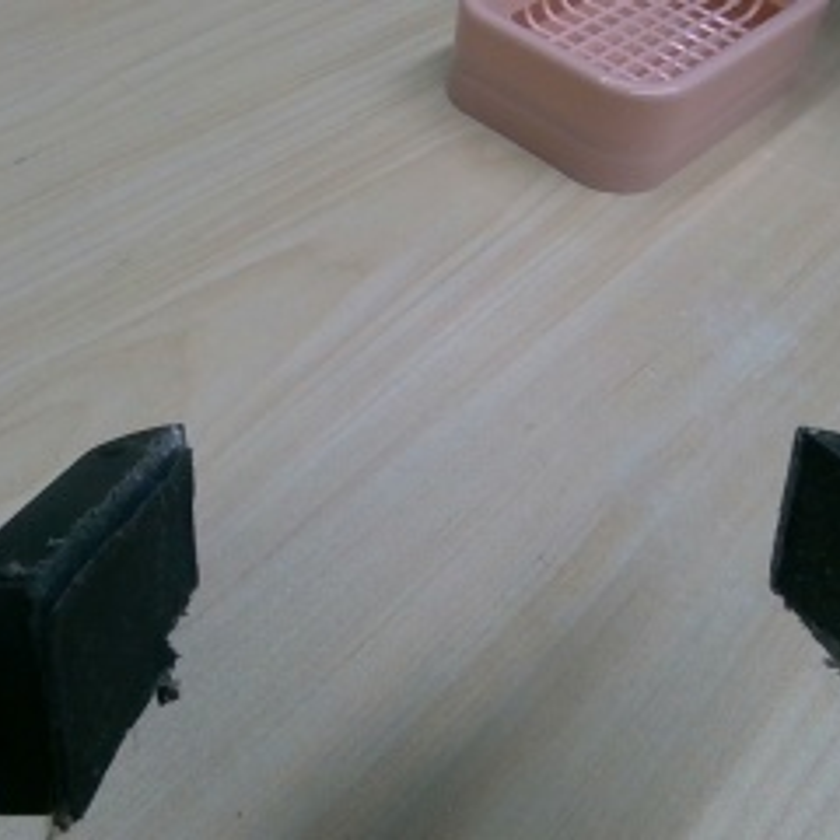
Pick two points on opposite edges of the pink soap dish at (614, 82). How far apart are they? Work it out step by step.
Real size: about 11.2 cm
Edges: (453, 96), (771, 96)
Size in pixels = 771 - 453 = 318 px
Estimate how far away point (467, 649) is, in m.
0.158
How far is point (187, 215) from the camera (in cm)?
22.5
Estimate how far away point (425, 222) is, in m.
0.230
